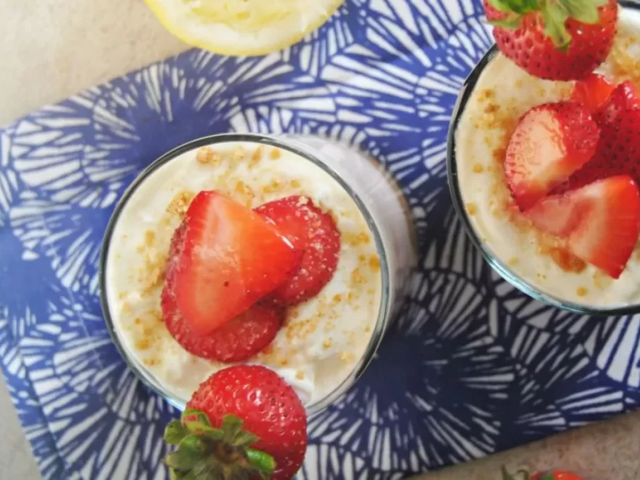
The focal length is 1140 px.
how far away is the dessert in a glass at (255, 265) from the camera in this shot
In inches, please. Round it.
That's 12 inches.
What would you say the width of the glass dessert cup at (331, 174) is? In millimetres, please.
The glass dessert cup at (331, 174): about 83 millimetres.
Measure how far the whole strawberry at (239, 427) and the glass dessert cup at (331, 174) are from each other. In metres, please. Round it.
My estimate is 0.08 metres.
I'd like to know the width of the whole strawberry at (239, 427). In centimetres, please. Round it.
Close to 4 centimetres.
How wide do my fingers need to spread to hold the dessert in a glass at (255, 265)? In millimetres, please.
Approximately 81 millimetres.
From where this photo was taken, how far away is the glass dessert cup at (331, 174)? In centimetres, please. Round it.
Close to 32 centimetres.
